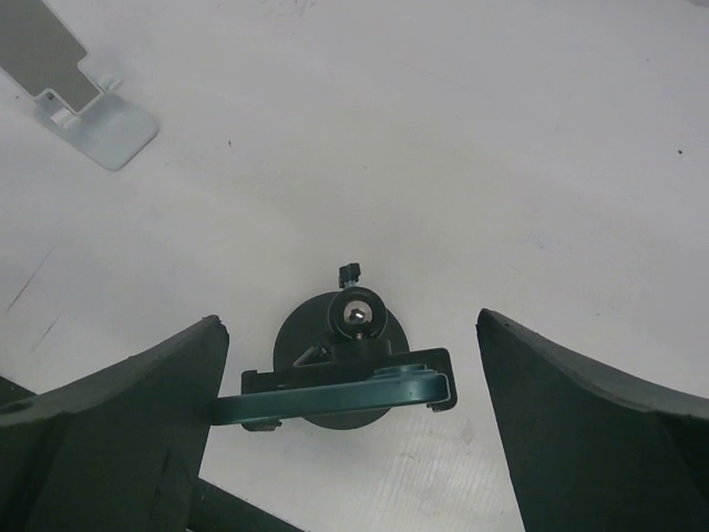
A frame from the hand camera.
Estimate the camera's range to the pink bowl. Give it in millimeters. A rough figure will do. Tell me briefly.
No pink bowl in view, so I can't say.
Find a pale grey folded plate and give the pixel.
column 78, row 100
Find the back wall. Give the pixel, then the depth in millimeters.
I can't tell, because I don't see any back wall.
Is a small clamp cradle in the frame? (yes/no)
yes
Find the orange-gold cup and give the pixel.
I can't see the orange-gold cup here.
